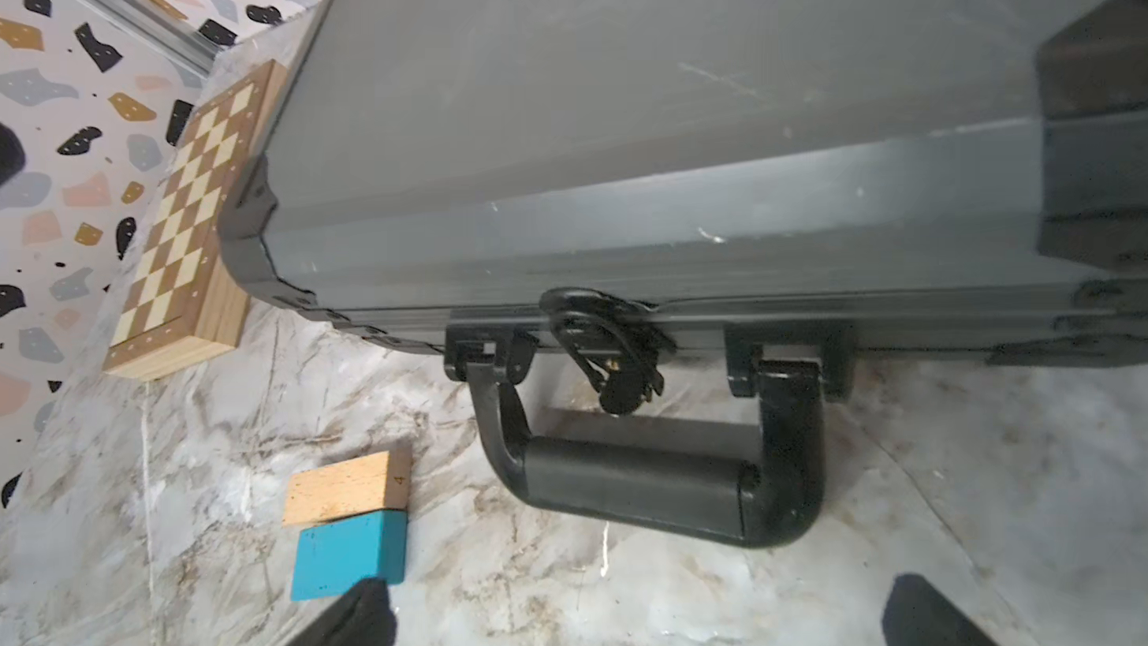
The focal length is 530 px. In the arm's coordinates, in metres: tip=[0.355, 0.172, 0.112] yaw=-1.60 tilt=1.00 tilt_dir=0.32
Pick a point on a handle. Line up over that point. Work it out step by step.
Handle: pixel (733, 501)
Spot straight below the gripper: (783, 593)
Error right in the picture ≈ -0.008 m
Error up in the picture ≈ 0.025 m
Picture right, in the arm's axes = (cos(yaw), sin(yaw)) = (cos(-1.60), sin(-1.60)) = (-0.029, -1.000)
Picture up, in the arm's axes = (-sin(yaw), cos(yaw)) = (1.000, -0.029)
Move = error right · picture right + error up · picture up = -0.008 · (-0.029, -1.000) + 0.025 · (1.000, -0.029) = (0.025, 0.007) m
New position = tip + move = (0.355, 0.172) + (0.025, 0.007) = (0.380, 0.179) m
Distance to move = √(0.025² + 0.007²) = 0.026 m
Lined up already (within 0.02 m)? 0.026 ≥ 0.02, so no
